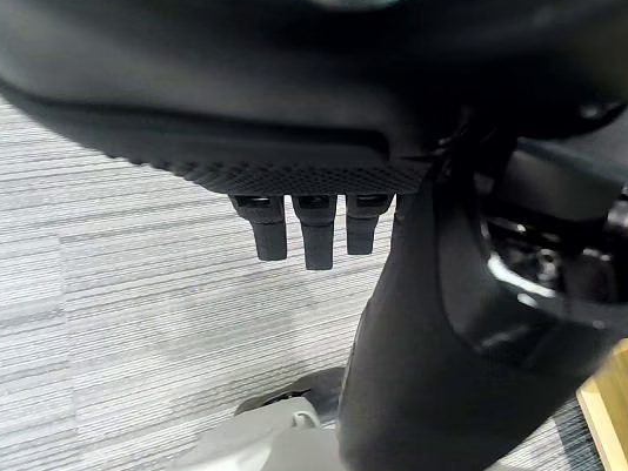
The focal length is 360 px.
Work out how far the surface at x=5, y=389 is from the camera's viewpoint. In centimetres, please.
49.3

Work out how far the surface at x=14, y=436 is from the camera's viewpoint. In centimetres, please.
48.7

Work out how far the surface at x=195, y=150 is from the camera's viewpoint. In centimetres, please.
6.9

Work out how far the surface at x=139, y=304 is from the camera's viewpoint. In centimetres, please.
53.0

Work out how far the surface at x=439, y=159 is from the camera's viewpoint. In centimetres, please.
6.4

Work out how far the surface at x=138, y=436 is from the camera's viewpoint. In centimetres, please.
51.0

